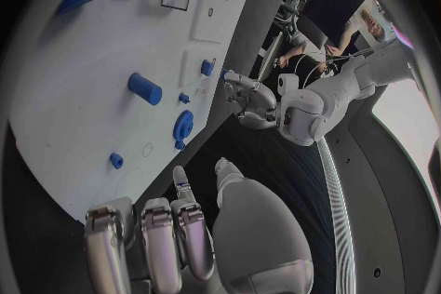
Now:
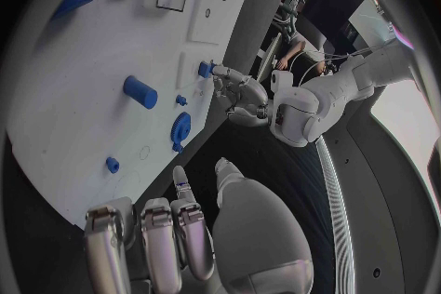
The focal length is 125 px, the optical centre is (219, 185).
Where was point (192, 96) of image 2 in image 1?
[194, 94]
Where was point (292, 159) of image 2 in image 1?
[293, 158]
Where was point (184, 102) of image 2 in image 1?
[187, 100]
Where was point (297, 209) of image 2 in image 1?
[297, 209]
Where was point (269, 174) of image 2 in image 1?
[270, 173]
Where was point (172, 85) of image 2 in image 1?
[175, 82]
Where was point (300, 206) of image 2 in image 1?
[300, 205]
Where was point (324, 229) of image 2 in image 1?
[324, 228]
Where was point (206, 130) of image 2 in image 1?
[207, 129]
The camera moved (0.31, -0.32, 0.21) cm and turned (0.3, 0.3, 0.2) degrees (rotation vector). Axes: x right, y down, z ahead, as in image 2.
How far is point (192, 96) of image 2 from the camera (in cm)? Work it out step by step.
In image 1: (194, 94)
Lens distortion: too large to triangulate
Depth by eye: about 24.5 cm
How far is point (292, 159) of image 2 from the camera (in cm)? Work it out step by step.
In image 1: (293, 158)
Lens distortion: too large to triangulate
Depth by eye: about 141.7 cm
